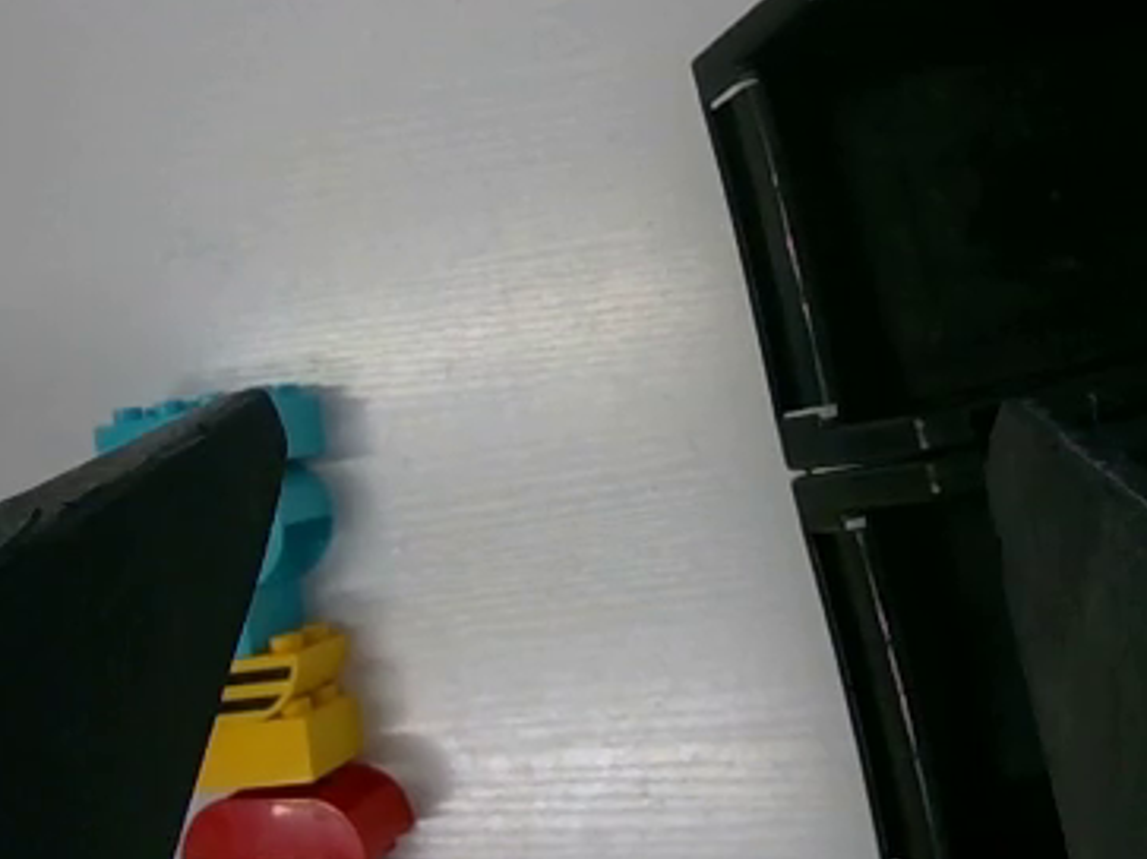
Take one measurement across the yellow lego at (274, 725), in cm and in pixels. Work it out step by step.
Physical size ≈ 3.9 cm
Opposite edges: (261, 654), (286, 784)
Apparent size = √((286 - 261)² + (784 - 654)²) = 132 px
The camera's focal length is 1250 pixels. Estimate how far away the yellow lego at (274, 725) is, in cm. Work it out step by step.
Depth = focal length × physical size / apparent size = 1250 × 3.9 / 132 = 36.9 cm
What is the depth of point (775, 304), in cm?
34.2
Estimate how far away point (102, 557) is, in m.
0.106
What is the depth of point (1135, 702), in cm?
10.1
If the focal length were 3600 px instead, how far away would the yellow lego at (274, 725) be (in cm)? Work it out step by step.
Depth = focal length × physical size / apparent size = 3600 × 3.9 / 132 = 106.4 cm
